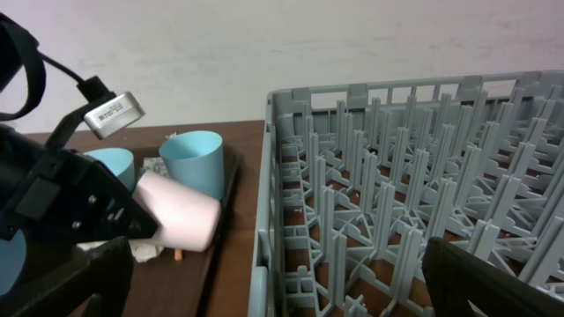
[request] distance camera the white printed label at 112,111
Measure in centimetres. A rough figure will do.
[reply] About 23 centimetres
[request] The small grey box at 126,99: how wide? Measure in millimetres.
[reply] About 23 millimetres
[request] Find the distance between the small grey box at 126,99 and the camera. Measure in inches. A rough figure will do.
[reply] About 9 inches
